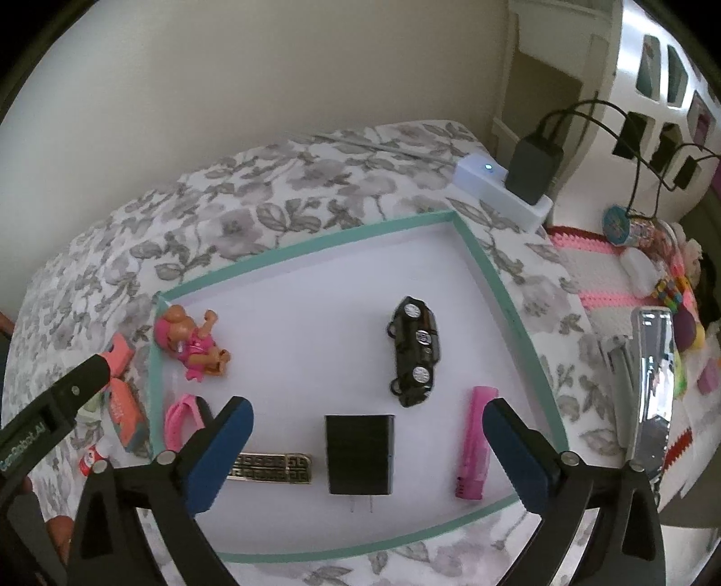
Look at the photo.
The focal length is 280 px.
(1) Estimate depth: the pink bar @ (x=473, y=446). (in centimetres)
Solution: 16.2 centimetres.
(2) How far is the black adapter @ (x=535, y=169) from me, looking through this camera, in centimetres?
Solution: 19.9 centimetres.
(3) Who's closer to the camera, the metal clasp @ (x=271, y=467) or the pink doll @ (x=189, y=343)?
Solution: The metal clasp.
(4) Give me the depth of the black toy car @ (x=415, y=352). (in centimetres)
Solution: 17.2 centimetres.
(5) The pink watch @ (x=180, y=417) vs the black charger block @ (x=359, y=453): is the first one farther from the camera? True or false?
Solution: True.
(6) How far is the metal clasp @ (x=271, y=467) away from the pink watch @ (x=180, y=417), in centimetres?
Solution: 9.6 centimetres.
